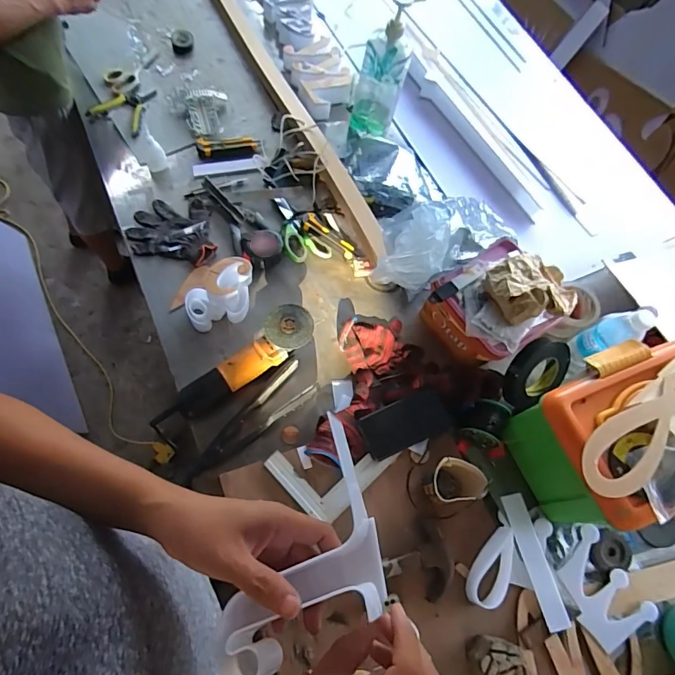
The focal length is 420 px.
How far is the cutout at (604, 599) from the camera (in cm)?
70.8
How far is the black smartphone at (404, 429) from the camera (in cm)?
75.9
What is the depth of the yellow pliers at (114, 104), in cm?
99.5
